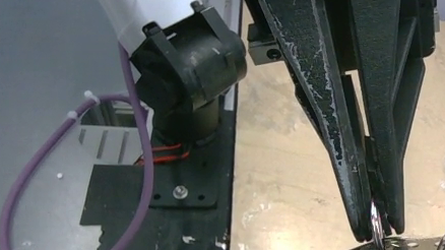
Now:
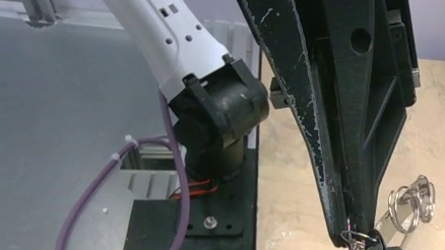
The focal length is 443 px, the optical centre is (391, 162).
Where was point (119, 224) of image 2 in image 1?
[76, 191]
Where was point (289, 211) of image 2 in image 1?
[268, 181]
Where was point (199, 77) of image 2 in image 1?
[163, 27]
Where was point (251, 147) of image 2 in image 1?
[228, 109]
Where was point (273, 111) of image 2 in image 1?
[253, 68]
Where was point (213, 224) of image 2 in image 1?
[184, 193]
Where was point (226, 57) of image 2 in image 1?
[195, 4]
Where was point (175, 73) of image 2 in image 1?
[134, 21]
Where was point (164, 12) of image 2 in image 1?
out of view
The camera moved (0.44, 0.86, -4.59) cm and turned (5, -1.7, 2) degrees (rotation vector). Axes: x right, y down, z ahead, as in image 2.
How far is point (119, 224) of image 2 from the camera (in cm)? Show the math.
In image 1: (76, 191)
Lens distortion: small
With the camera's turn undone = (76, 191) rotated by (-5, 1.7, -2) degrees = (94, 240)
Disparity in x = 94 - 119 = -25 px
Pixels from centre = 94 - 391 = -297 px
Depth = (focal length × move right - pixels from centre × move ahead) / disparity = (443 × 0.44 - (-297) × (-4.59)) / (-25) = (194.92 - 1363.23) / (-25) = -1168.31 / (-25) = 46.7 cm
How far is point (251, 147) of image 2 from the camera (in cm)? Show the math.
In image 1: (228, 109)
Lens distortion: small
With the camera's turn undone = (228, 109) rotated by (-5, 1.7, -2) degrees = (243, 154)
Disparity in x = 243 - 251 = -8 px, too small to triangulate
Depth ≈ 56.8 cm
